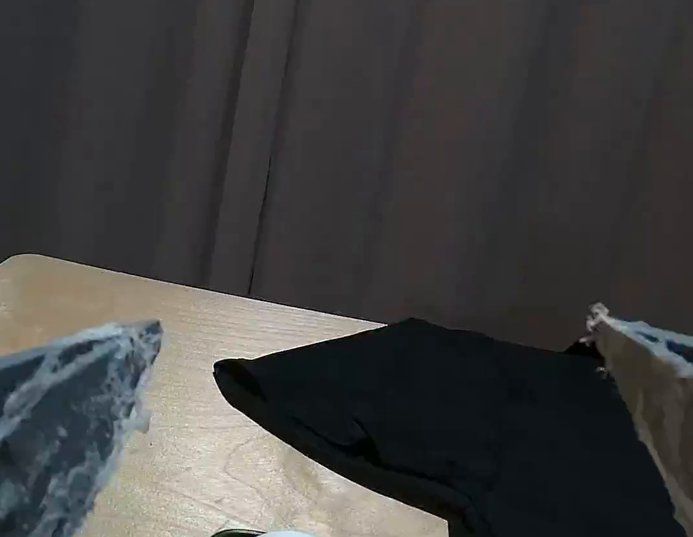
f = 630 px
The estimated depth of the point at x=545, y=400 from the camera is 45.2 cm.
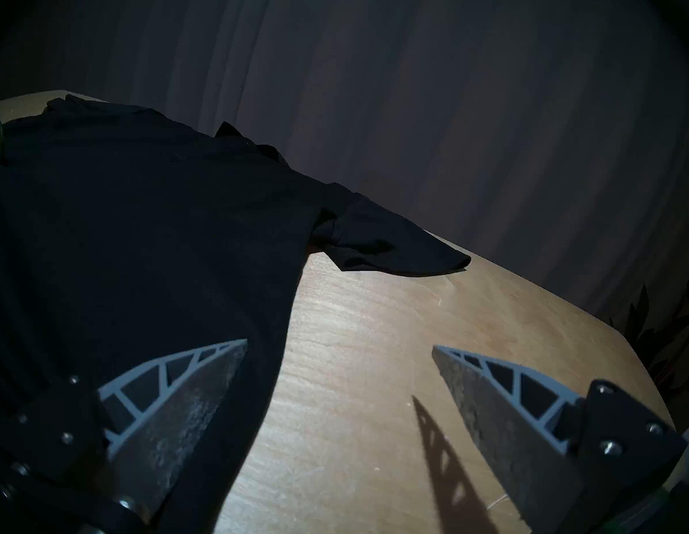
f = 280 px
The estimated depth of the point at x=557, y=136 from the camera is 72.2 cm.
